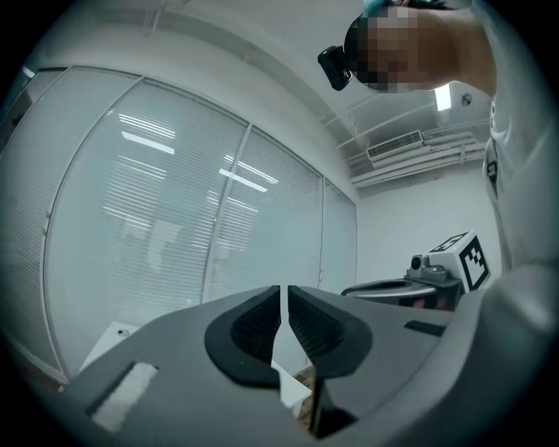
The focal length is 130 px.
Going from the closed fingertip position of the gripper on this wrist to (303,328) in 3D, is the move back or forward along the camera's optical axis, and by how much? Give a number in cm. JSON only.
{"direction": "back", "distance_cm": 2.9}

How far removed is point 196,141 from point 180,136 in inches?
4.50

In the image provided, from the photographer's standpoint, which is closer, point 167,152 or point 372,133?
point 167,152

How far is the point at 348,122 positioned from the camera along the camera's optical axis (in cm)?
166.8

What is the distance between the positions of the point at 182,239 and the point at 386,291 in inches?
33.83

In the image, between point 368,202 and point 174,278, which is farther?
point 368,202

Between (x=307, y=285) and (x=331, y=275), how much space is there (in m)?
0.445

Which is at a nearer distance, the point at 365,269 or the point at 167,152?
the point at 167,152

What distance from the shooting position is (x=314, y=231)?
135.9cm

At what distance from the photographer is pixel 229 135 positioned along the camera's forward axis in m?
0.886

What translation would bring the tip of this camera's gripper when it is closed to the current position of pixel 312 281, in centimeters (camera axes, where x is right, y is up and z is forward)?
(31.2, -53.1, 113.0)

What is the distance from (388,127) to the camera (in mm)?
1551

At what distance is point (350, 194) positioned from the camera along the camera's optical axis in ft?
7.028

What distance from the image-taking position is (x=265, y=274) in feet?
3.103

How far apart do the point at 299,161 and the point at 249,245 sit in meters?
1.060

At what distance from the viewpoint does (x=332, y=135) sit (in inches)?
82.26

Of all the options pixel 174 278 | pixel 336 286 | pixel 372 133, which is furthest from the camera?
pixel 372 133

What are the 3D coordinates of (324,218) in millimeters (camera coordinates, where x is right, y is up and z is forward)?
(520, 56, 1506)

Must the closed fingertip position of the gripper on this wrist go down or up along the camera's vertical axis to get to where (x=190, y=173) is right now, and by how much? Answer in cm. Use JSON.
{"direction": "up", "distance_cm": 36.8}

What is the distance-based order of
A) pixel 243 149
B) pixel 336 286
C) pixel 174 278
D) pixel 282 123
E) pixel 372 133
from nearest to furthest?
pixel 174 278
pixel 243 149
pixel 282 123
pixel 336 286
pixel 372 133

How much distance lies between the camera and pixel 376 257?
186.6 centimetres

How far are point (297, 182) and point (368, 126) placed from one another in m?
1.777

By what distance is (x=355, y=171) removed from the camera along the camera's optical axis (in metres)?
2.397

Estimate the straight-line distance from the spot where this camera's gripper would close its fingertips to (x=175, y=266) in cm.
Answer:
79.6

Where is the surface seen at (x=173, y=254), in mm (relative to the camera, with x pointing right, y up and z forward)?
(-596, -173, 607)

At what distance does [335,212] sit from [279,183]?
3.165 feet

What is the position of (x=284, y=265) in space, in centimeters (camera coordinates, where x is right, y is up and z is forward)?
(3.3, -35.2, 106.0)
